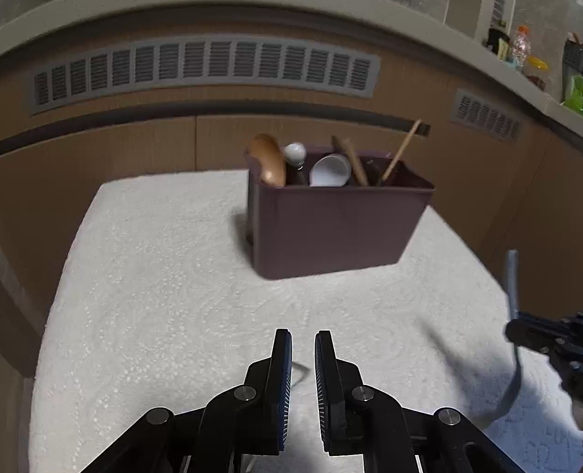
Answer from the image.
**Please give distance of pixel (278, 429) from pixel (364, 91). I need it in metres.**
0.496 m

**Please give distance of pixel (498, 270) from pixel (190, 243). I need it in metres.**
0.902 m

**Please give distance of pixel (303, 108) from pixel (125, 341). I need it in metres.**
0.416 m

**Is the distance from the camera to pixel (278, 429) greater than the distance to pixel (125, 341)?**
no

